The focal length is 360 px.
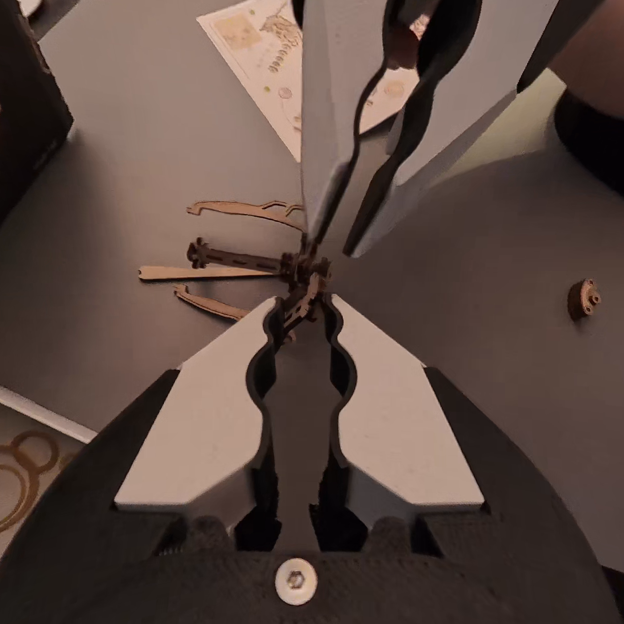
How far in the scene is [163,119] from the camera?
0.250 metres

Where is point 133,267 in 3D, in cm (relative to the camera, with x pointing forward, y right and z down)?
(21.4, -10.6, -2.5)

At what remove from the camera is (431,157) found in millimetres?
105

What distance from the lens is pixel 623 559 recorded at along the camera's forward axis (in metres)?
0.223

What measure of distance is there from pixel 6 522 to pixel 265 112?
28.8 cm

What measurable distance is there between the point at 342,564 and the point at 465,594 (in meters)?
0.017

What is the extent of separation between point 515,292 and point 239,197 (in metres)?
0.212

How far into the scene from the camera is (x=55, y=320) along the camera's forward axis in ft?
0.639

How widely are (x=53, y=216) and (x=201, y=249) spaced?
3.87 inches

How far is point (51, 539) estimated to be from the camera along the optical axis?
0.184 feet

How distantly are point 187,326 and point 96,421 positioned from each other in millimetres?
68

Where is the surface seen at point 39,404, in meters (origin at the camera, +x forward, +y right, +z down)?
(0.180, -0.140, 0.048)

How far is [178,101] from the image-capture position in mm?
257

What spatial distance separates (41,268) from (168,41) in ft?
0.626

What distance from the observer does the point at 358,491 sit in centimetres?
6.8

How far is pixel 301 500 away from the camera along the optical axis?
7.60 inches

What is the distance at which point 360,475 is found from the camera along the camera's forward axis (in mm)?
67

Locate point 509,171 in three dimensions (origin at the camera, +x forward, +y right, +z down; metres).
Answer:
(0.309, 0.164, -0.114)
